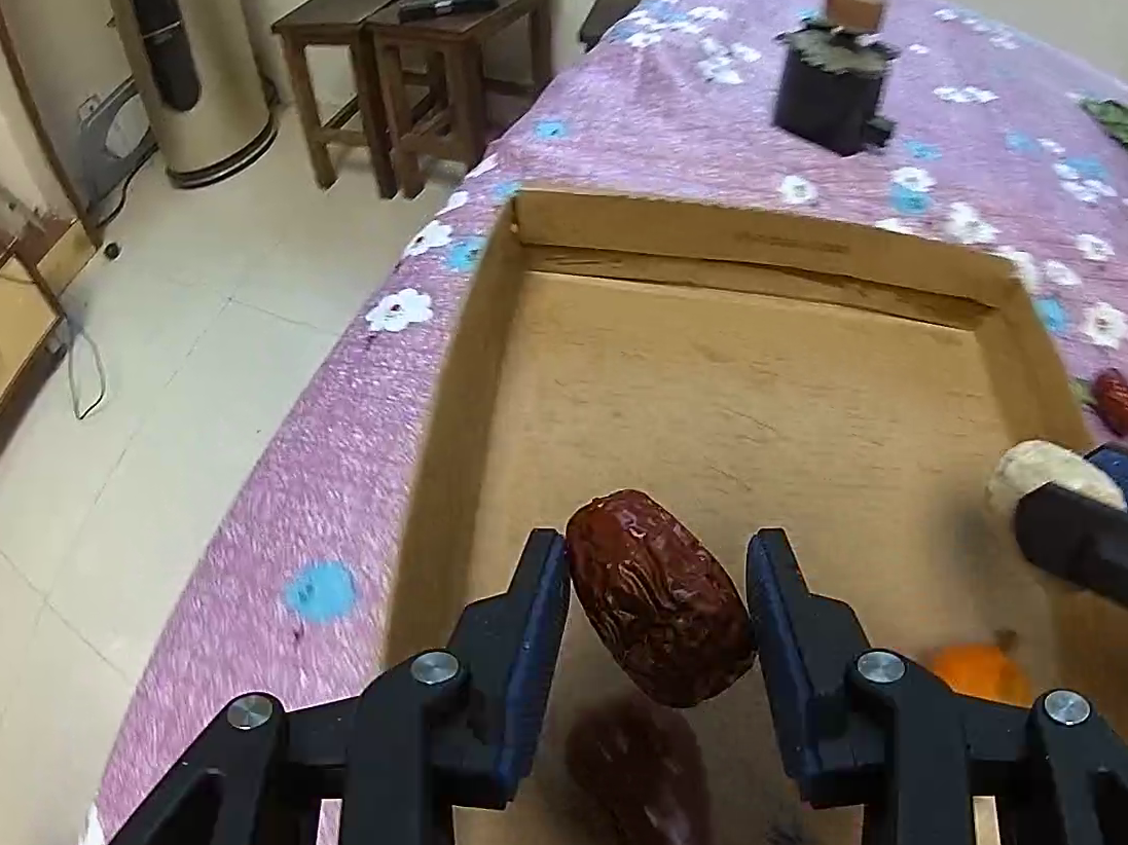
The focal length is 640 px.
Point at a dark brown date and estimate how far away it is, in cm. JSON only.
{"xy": [655, 592], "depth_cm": 10.5}
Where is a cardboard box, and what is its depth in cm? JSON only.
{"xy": [838, 383], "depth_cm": 22.2}
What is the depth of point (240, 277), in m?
1.232
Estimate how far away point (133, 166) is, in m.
1.391
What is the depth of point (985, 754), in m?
0.063
